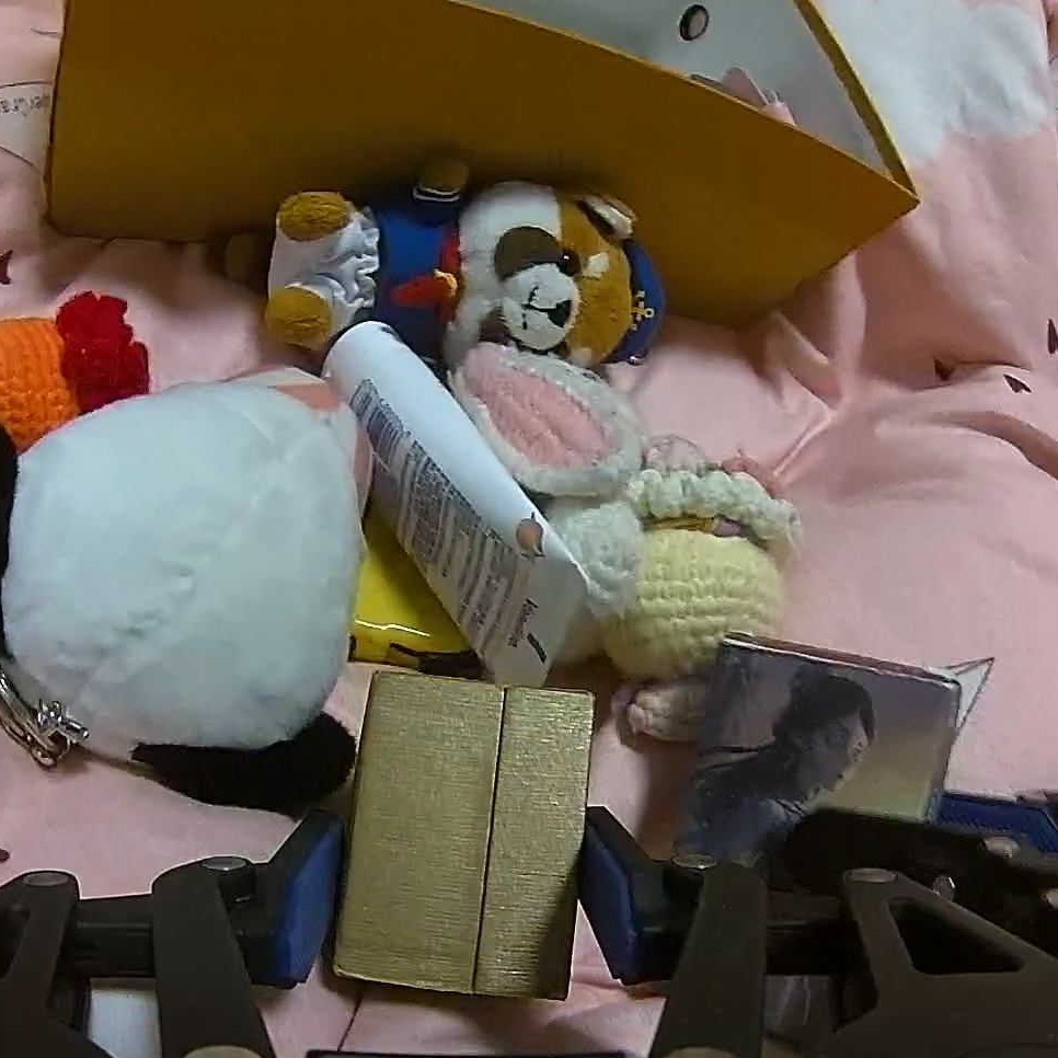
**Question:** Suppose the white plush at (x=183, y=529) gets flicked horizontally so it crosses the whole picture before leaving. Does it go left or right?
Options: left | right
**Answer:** right

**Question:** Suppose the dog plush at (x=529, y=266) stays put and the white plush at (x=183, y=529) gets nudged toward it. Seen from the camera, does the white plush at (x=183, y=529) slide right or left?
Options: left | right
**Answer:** right

